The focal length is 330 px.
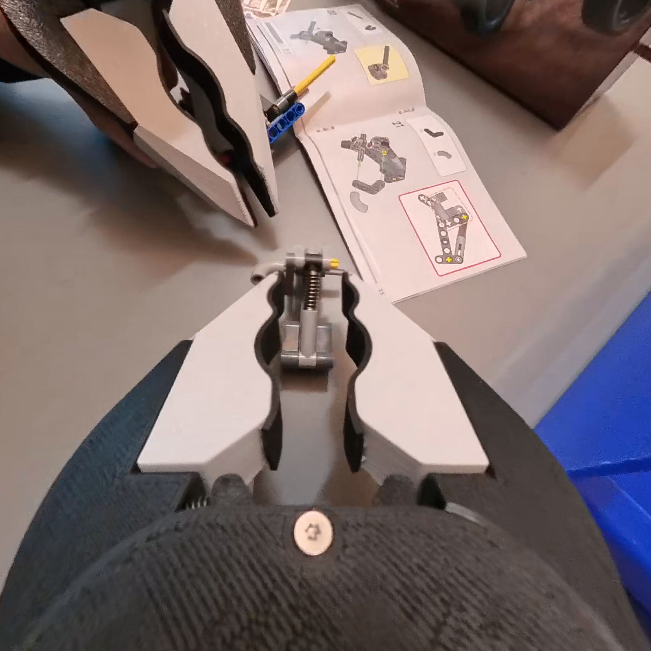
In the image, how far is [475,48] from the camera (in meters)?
0.239

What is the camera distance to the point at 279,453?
0.147 metres

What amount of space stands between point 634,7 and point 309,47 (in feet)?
0.628

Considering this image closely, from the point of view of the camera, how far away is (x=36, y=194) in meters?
0.186

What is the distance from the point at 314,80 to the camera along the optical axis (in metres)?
0.199

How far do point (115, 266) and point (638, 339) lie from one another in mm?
267

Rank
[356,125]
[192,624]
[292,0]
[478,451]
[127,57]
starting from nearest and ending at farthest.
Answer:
1. [192,624]
2. [478,451]
3. [127,57]
4. [356,125]
5. [292,0]

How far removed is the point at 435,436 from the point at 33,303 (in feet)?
0.670

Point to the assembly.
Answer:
[305,337]

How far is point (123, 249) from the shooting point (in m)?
0.181

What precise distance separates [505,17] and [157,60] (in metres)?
0.232

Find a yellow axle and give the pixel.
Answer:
(309, 77)

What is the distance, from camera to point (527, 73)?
0.747 feet

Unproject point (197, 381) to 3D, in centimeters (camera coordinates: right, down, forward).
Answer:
(-3.2, 1.4, 8.0)

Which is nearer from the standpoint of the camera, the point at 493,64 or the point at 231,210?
the point at 231,210

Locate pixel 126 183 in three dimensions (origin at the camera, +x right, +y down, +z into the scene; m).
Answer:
(-0.124, -0.089, 0.194)

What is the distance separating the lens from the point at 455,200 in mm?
211

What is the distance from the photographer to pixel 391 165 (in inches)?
8.32

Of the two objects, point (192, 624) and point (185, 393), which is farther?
point (185, 393)
